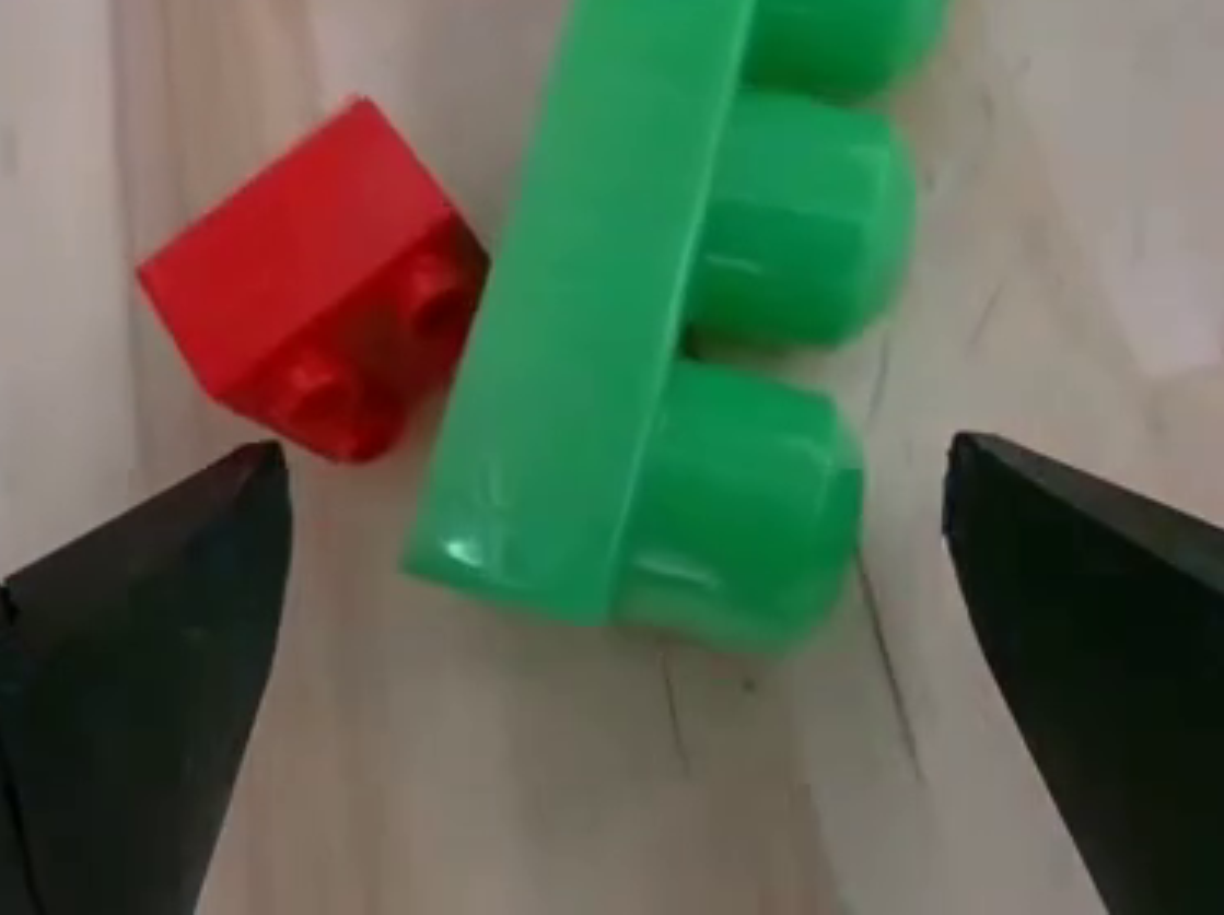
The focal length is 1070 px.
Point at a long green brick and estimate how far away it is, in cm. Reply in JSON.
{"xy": [697, 198], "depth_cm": 10.3}
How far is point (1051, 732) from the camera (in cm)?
8.9
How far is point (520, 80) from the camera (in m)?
0.152
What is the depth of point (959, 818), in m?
0.114
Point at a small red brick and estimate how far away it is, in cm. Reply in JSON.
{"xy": [310, 277], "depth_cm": 11.1}
